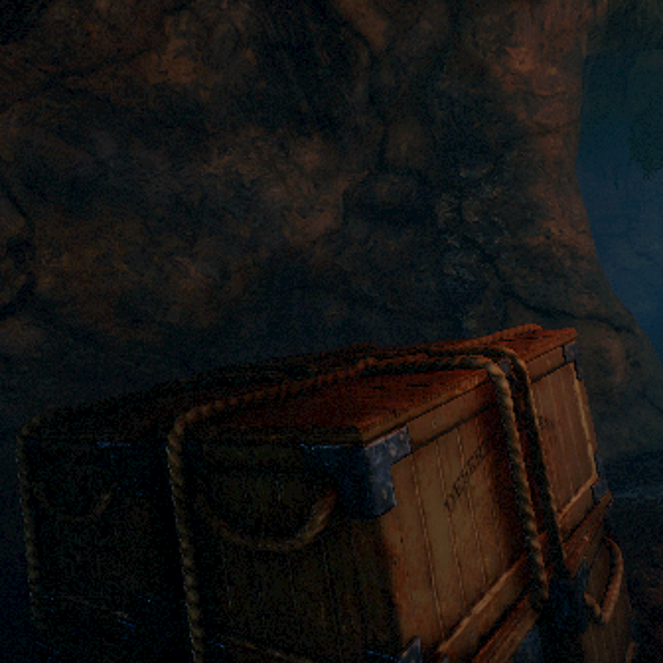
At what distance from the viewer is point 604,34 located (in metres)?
7.13

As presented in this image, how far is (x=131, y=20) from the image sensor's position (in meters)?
4.91

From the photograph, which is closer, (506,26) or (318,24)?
(318,24)

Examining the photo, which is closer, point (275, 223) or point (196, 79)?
point (196, 79)

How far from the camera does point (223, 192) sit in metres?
6.29

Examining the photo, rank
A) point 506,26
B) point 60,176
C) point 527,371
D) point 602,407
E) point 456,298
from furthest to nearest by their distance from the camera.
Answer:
point 456,298 → point 602,407 → point 506,26 → point 60,176 → point 527,371

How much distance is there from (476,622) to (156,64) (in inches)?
194

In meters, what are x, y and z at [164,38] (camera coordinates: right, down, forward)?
(-1.49, -2.61, 5.20)

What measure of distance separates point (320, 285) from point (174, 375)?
201 cm

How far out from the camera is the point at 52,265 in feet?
16.7

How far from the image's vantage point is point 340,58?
591 cm

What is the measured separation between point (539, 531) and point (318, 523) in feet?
4.17

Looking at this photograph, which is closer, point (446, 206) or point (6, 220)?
point (6, 220)

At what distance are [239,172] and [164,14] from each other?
1.75 meters

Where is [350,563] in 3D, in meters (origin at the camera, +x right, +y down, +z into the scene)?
(0.05, 0.67, 2.07)

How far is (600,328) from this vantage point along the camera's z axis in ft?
22.1

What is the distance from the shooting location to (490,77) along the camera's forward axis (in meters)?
6.51

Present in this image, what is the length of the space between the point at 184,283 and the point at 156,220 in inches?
27.7

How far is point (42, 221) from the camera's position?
5.09 metres

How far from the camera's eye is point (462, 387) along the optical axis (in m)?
2.44

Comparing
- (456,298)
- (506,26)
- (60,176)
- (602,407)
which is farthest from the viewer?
(456,298)

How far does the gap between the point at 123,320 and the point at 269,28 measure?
3.05m

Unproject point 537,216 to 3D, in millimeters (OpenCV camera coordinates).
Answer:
(2187, -1264, 6657)
